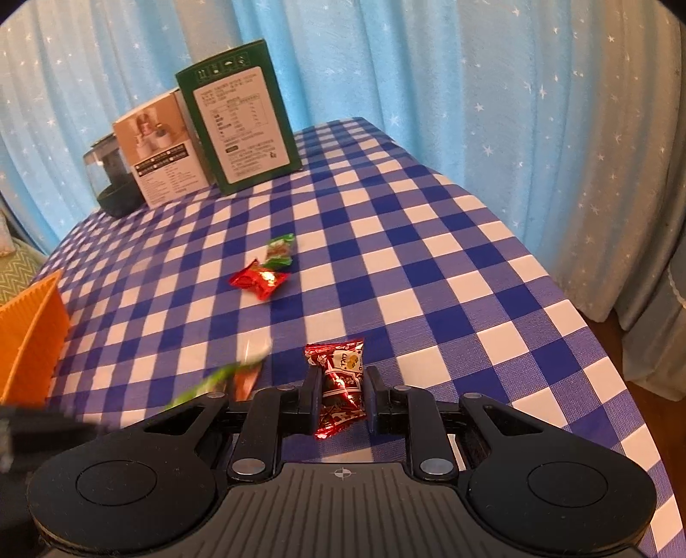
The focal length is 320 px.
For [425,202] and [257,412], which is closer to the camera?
[257,412]

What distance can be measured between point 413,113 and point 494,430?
2.512ft

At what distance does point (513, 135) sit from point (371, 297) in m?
0.652

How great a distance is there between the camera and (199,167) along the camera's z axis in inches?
18.53

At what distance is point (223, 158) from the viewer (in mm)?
399

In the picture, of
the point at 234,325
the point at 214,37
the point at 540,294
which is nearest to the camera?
the point at 540,294

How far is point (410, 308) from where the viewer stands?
8.96 inches

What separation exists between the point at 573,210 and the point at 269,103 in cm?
92.6

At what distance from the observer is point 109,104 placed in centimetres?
59.7

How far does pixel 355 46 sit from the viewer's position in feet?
1.685

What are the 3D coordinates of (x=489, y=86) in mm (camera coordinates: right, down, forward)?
(327, -466, 544)

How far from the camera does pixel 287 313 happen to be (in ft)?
0.816

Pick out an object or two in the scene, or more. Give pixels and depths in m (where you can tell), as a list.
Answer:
- beige box [161, 150]: 0.436 m
- red wrapped candy [260, 279]: 0.260 m
- small red foil candy [339, 382]: 0.137 m
- orange ribbed basket [32, 339]
- green box [240, 129]: 0.377 m
- green wrapped candy [280, 251]: 0.288 m

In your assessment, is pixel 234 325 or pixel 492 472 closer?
pixel 492 472

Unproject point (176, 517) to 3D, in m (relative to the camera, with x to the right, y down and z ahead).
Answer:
(-0.028, 0.037, 0.039)

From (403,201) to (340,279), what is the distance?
12.6 centimetres

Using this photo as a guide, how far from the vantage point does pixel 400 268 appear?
0.259m

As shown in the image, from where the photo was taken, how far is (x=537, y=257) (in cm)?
92.2
